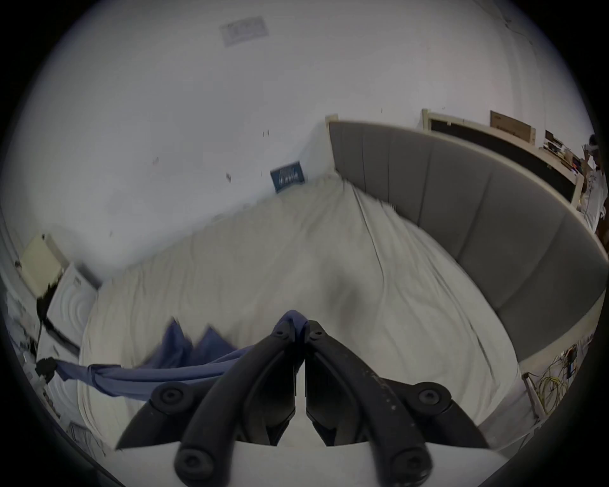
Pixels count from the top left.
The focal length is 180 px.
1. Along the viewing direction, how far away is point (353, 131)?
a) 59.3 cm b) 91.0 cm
a
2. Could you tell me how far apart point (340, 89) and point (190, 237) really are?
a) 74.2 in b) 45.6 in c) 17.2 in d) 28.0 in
b
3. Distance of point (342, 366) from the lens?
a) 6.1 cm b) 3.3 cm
a
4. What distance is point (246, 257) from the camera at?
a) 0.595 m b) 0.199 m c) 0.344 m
a
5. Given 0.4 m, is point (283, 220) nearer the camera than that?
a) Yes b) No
b
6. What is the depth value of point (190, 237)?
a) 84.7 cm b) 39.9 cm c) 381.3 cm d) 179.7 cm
a
